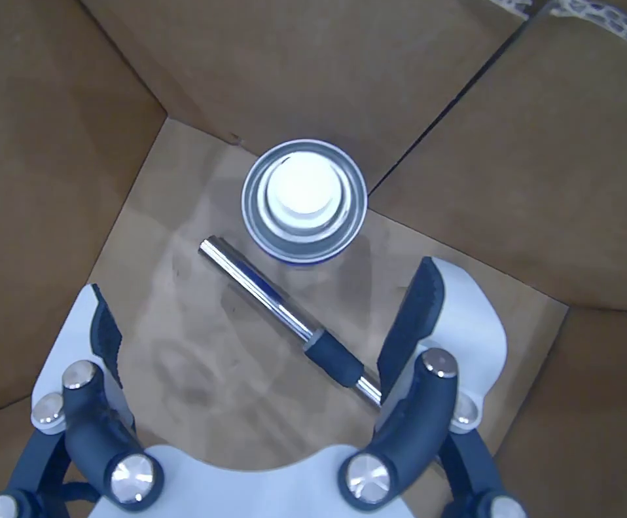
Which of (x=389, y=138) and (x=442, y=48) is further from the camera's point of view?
(x=389, y=138)

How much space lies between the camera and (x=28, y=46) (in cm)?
9.5

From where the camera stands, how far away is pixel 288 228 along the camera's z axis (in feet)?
0.326

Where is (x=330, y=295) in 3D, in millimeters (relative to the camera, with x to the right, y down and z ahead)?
(9, 26, 202)

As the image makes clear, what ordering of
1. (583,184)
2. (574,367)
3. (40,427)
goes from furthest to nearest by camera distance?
(574,367) > (583,184) > (40,427)

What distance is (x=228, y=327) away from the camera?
198 mm

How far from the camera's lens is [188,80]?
13.8cm

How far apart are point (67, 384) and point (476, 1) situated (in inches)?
4.71

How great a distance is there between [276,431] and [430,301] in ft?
0.501

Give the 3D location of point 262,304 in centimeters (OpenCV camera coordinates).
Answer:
(-3.2, 3.0, 19.0)

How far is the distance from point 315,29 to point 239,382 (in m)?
0.188

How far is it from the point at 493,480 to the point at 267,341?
0.143m

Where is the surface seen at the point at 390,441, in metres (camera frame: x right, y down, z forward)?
(0.015, 0.037, 0.067)

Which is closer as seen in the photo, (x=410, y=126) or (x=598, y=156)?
(x=598, y=156)

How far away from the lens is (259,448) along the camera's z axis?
0.195 m

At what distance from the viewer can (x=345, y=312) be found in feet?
0.664

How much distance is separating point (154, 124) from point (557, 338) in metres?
0.285

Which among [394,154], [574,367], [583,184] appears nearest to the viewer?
[583,184]

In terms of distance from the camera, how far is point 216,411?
7.70 inches

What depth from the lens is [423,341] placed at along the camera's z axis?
8.5 centimetres

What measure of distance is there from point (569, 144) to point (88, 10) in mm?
176

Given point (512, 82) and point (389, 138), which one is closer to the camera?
point (512, 82)

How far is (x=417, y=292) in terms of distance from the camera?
0.100 meters
